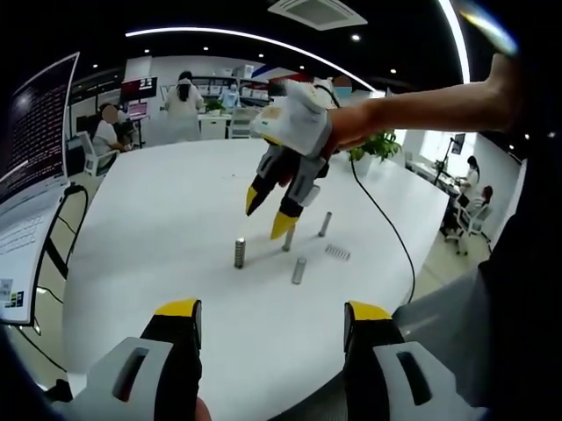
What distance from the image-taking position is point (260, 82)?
4587 mm

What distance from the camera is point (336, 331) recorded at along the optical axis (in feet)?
0.72

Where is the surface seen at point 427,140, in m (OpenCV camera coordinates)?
(4.181, -2.165, 3.533)

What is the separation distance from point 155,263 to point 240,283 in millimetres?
153

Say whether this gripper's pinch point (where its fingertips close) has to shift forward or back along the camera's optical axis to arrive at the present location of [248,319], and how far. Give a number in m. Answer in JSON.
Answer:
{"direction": "forward", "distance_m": 0.107}

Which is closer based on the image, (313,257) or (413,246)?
(313,257)

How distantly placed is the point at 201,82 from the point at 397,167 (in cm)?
537.1

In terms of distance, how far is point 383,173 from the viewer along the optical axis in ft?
3.50

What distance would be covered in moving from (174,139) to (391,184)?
1.41 m

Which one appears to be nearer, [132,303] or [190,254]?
[132,303]

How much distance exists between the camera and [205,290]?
0.25 meters

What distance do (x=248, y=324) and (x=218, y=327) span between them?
4.1 centimetres

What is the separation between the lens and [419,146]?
148.87 inches

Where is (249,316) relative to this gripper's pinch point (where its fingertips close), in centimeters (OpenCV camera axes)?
(-4.0, 7.5, 11.2)

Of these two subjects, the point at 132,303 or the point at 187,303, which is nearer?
the point at 187,303

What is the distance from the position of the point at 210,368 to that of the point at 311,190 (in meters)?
0.25

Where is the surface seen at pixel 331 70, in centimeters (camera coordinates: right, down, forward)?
(178.3, -479.1, 439.0)

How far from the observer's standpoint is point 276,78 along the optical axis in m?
4.73

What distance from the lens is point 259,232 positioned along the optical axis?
382mm

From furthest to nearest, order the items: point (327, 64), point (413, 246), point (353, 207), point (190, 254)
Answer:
point (327, 64) > point (353, 207) > point (413, 246) > point (190, 254)

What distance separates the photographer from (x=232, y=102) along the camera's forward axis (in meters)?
3.83

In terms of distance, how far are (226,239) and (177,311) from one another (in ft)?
0.90

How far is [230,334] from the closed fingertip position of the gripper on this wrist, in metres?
0.14

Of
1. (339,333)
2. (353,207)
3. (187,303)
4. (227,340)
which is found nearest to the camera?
(187,303)

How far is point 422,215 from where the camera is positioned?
62.4 centimetres

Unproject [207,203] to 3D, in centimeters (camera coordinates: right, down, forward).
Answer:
(-17.2, -3.9, 44.3)

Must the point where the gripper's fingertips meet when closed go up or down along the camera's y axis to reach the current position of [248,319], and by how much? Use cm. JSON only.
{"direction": "down", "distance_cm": 7.8}
